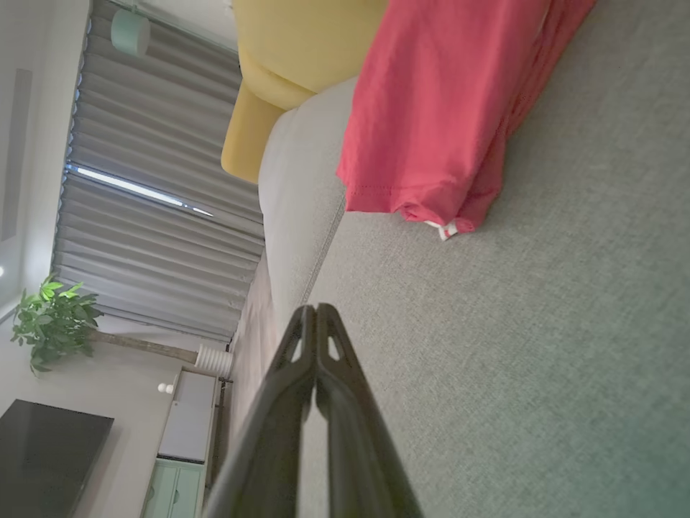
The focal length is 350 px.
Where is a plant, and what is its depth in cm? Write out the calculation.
Pixel: (54, 315)
Edges: (42, 284), (66, 354)
Span in the image = sqrt((66 - 42)^2 + (354 - 284)^2) = 74 px
Real span ≈ 66.3 cm
Depth = focal length * real span / span in the image = 350 * 66.3 / 74 = 313.6 cm
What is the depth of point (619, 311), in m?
0.116
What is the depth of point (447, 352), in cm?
18.0
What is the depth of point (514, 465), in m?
0.134
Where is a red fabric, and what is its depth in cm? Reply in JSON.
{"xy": [463, 56], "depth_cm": 17.5}
